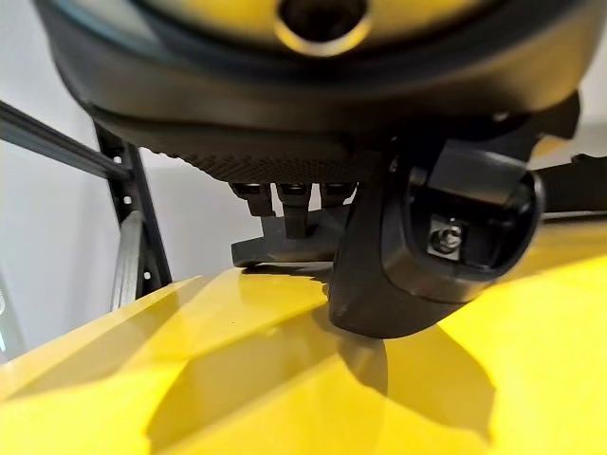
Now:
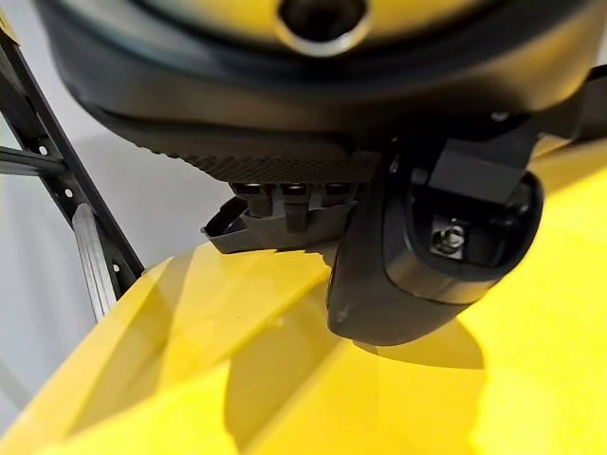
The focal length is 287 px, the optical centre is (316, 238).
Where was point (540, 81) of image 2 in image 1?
on the gripper
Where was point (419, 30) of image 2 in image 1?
on the gripper
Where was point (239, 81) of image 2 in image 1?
on the gripper
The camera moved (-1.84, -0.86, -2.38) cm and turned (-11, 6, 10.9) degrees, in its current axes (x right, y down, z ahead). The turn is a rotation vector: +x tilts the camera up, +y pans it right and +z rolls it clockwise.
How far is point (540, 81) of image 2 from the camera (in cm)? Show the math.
Same point in image 1: it moves with the camera, so can't triangulate
Depth ≈ 4.5 cm
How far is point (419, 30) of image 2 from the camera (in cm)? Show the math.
Same point in image 1: it moves with the camera, so can't triangulate
Depth ≈ 4.3 cm
